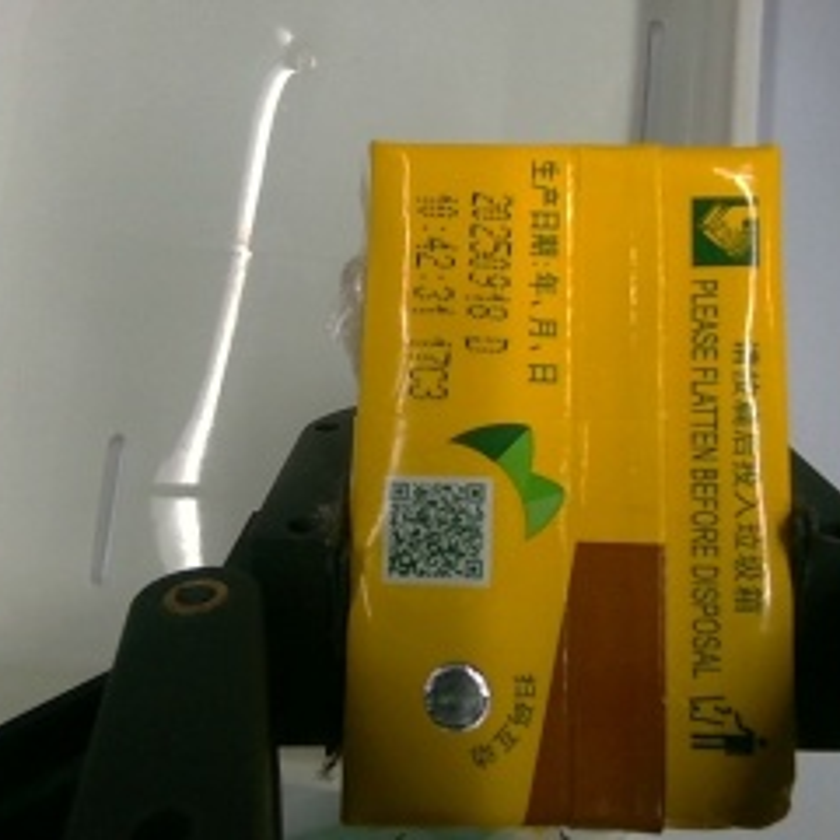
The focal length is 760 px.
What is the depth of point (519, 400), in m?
0.074
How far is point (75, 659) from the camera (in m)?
0.175
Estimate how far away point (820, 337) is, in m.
0.181
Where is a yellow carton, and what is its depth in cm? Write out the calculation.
Pixel: (572, 638)
Endpoints: (355, 484), (789, 490)
Size in the image = √((789 - 355)² + (490 - 484)²) = 434 px
Real size ≈ 4.3 cm
Depth = focal length × real size / size in the image = 760 × 4.3 / 434 = 7.5 cm
